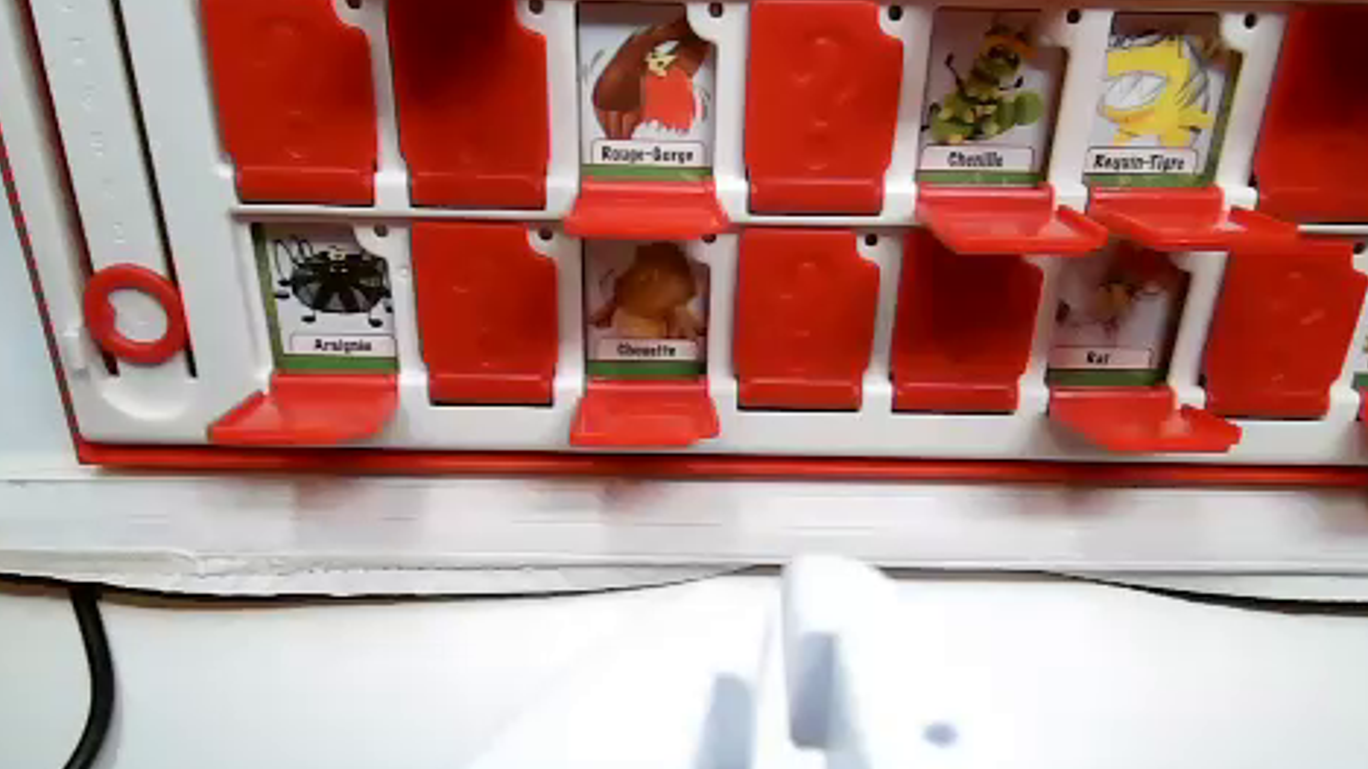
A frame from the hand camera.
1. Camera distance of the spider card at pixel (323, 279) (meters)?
around 0.201 m
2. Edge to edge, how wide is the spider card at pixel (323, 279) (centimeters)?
around 2.5 cm
